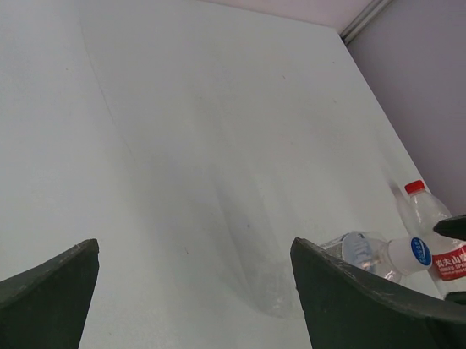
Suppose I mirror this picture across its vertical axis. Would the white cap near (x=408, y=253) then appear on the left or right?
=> left
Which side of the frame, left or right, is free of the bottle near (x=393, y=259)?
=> left
